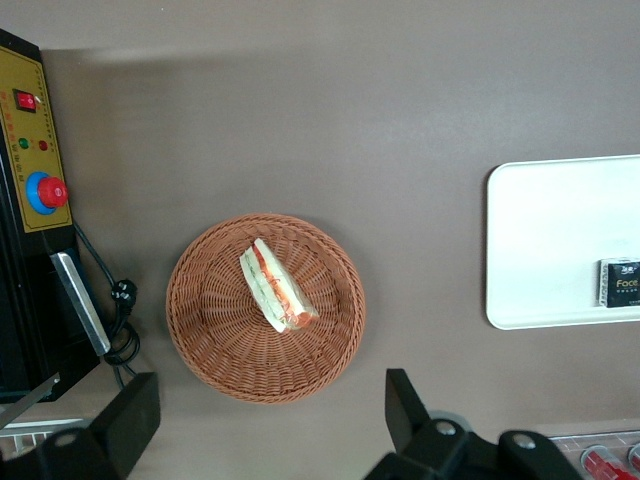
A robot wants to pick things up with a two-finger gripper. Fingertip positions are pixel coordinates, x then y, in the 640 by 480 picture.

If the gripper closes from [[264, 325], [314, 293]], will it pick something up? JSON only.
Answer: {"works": true}

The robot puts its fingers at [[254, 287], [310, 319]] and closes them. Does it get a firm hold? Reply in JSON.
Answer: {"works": false, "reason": "slips"}

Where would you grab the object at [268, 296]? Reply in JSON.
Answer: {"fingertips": [[254, 315], [296, 275]]}

